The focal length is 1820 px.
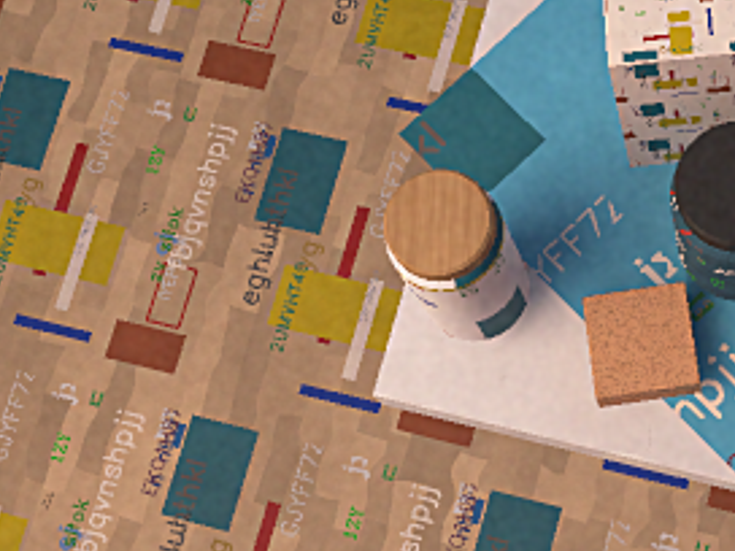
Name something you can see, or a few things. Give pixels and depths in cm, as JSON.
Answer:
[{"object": "jar", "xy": [455, 255], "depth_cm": 94.9}, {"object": "box", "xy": [641, 344], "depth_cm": 102.8}]

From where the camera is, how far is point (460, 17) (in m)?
1.965

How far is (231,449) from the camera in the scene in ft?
6.177

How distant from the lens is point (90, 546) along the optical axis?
1.885 m

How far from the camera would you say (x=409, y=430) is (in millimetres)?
1848
